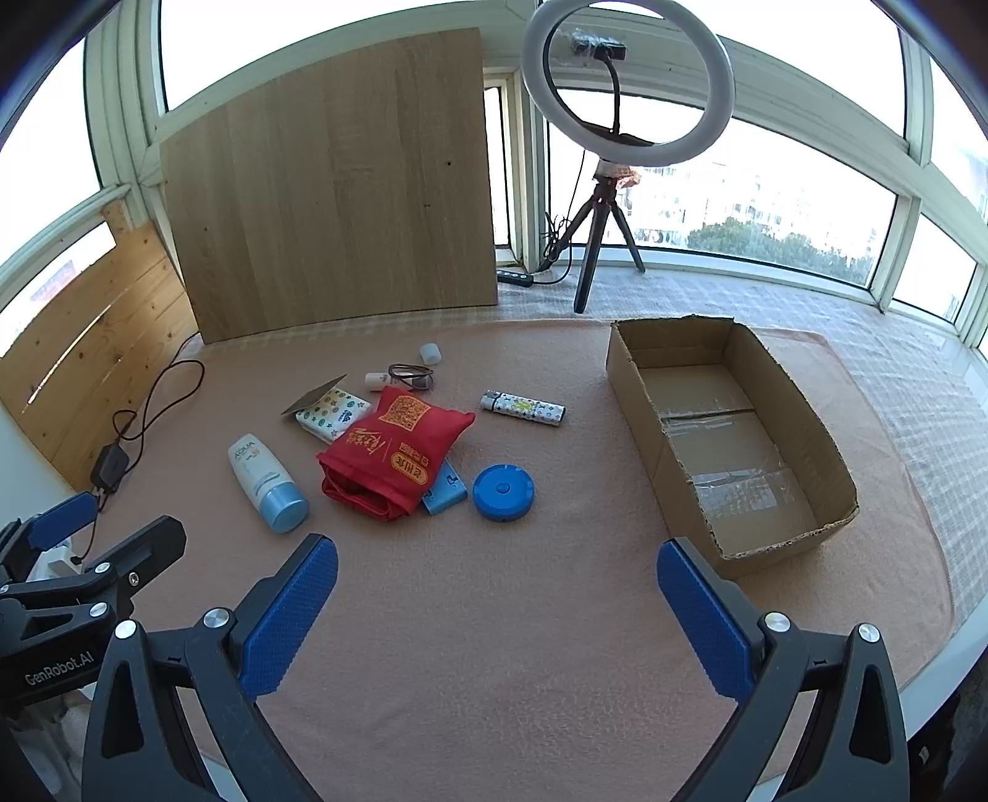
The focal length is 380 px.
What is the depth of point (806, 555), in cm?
24.4
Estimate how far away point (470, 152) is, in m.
0.391
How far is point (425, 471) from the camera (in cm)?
30.4
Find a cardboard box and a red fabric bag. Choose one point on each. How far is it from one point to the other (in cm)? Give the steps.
Cardboard box: pixel (749, 477), depth ≈ 30.0 cm
Red fabric bag: pixel (386, 461), depth ≈ 29.8 cm
Offset in the image plane ≈ 32.7 cm
Depth offset = 30.0 − 29.8 = 0.2 cm
Straight-line distance = √(offset in the image plane² + depth offset²) = √(32.7² + 0.2²) = 32.7 cm
